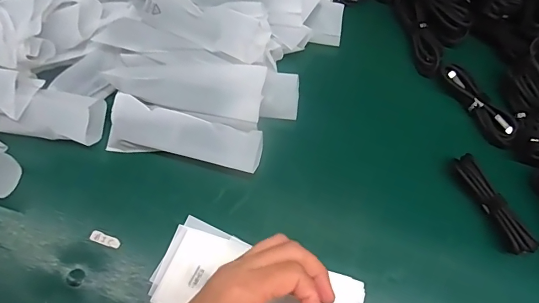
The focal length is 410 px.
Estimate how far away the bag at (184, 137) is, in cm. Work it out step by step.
Edges: (111, 120), (262, 144)
Physical span ≈ 15.5 cm
Apparent span = √((262 − 111)² + (144 − 120)²) = 153 px
Distance from the camera = focal length × physical span / apparent span = 410 × 15.5 / 153 = 41.5 cm
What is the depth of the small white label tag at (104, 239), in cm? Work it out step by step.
Edges: (90, 234), (120, 245)
Physical span ≈ 3.0 cm
Apparent span = √((120 − 90)² + (245 − 234)²) = 32 px
Distance from the camera = focal length × physical span / apparent span = 410 × 3.0 / 32 = 38.4 cm
